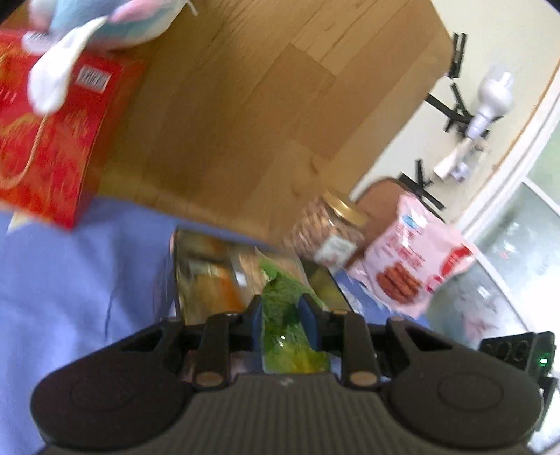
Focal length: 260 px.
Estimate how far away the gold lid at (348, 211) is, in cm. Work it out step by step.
Real size ≈ 8.8 cm
Endpoints: (325, 191), (364, 225)
Apparent size = √((364 − 325)² + (225 − 191)²) = 52 px
Depth = focal length × real size ÷ apparent size = 260 × 8.8 ÷ 52 = 44.0 cm
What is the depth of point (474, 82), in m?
0.372
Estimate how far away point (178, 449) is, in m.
0.034
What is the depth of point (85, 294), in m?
0.191
